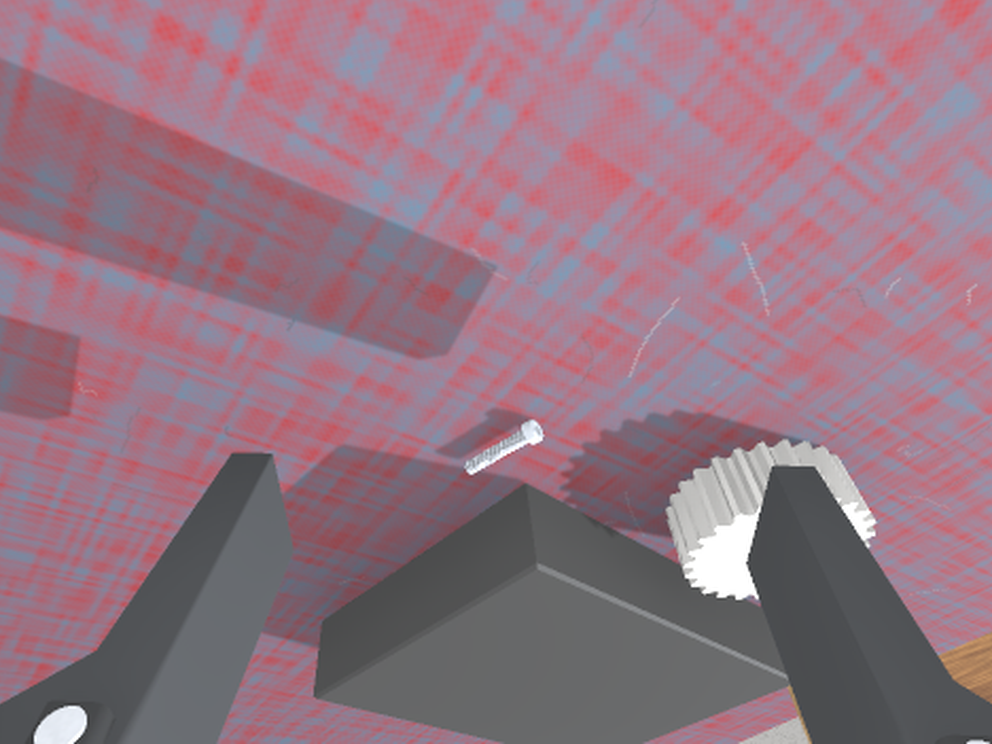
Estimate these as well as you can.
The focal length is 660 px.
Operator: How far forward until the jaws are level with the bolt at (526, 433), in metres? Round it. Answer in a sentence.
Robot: To be level with the bolt at (526, 433), the gripper must still advance 0.02 m.
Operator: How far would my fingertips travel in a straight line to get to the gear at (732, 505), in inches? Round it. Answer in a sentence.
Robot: Right now, the gear at (732, 505) is 2 in from the gripper tips.
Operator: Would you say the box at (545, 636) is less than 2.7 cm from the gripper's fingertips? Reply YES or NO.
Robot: NO
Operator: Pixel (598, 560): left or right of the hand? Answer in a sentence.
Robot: To bring the tool in line with pixel (598, 560), nudge it right.
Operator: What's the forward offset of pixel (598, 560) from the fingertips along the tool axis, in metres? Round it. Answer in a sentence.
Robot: The remaining forward travel before the fingers are even with pixel (598, 560) is 0.02 m.
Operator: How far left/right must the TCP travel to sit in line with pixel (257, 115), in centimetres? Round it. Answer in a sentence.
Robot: I need to move sideways to line up with pixel (257, 115), and the move is 4 cm to the left.
